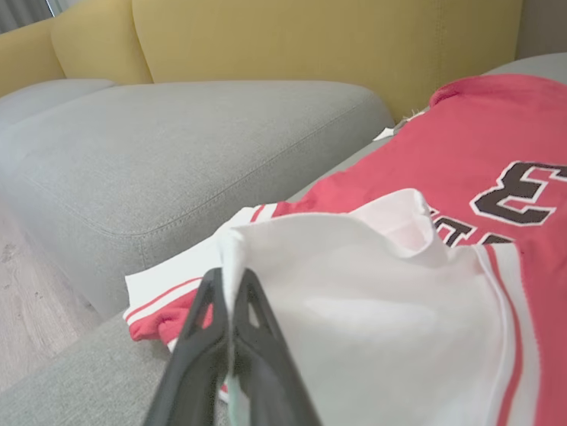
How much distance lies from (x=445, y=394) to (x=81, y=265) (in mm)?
500

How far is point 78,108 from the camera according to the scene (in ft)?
3.254

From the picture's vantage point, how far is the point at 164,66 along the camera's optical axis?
1.301 meters

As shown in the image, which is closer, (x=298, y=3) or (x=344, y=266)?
(x=344, y=266)

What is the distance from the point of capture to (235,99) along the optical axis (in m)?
0.706

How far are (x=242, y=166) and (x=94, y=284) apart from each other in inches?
10.32

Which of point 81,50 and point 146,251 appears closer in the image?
point 146,251

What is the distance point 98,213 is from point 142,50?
3.693 ft

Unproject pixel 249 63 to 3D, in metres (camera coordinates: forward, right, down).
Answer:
(0.974, -0.088, -0.376)

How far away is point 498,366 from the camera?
13.8 centimetres

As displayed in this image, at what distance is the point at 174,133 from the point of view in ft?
1.947

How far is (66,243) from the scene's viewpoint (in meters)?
0.523

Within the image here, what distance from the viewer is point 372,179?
32.2cm

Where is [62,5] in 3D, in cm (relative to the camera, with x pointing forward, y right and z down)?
(252.7, -155.1, -147.4)

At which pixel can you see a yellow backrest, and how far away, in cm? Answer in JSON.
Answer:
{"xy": [312, 20], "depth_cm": 78.6}

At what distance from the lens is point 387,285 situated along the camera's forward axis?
13.9cm

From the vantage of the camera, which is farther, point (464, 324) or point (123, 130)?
point (123, 130)

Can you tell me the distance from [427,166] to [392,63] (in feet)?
1.502
